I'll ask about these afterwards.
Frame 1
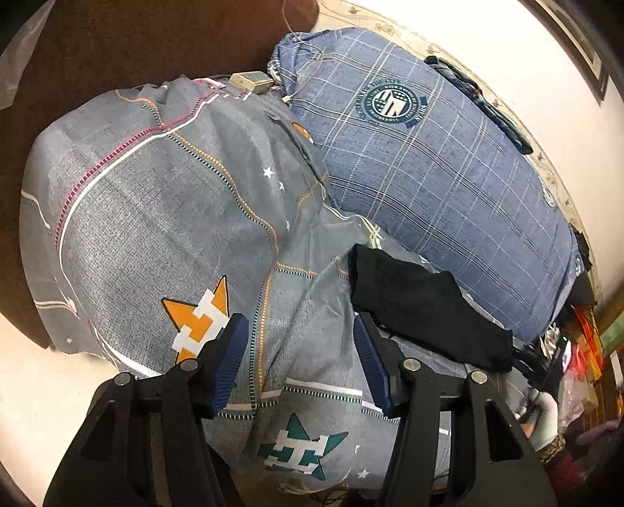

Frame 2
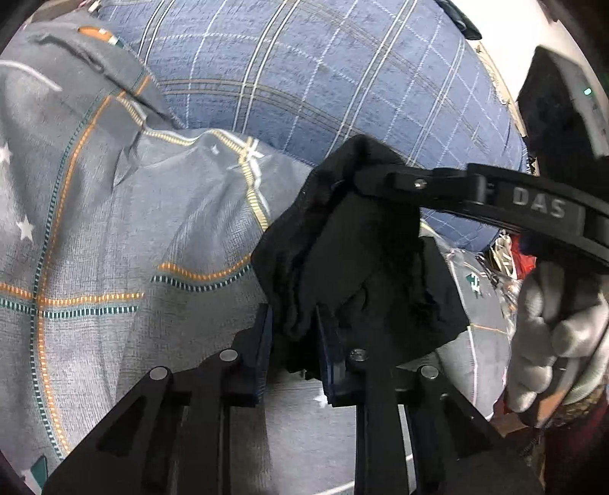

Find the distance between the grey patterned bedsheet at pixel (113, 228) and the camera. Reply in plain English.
Depth: 14.5 cm.
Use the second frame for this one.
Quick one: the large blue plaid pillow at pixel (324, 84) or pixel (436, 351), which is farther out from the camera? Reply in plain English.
Looks like the large blue plaid pillow at pixel (324, 84).
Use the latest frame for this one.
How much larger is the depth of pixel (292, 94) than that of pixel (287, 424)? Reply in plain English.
Roughly 14.3 cm farther from the camera.
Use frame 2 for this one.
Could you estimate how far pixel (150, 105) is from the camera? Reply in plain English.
I'd estimate 18.7 cm.
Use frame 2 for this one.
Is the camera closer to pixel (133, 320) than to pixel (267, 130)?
Yep.
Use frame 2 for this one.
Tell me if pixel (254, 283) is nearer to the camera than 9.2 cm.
Nope.
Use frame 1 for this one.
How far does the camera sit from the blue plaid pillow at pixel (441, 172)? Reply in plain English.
Depth: 46.9 cm.
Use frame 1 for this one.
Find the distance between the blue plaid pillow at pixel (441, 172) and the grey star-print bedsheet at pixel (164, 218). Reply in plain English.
I get 55.3 cm.
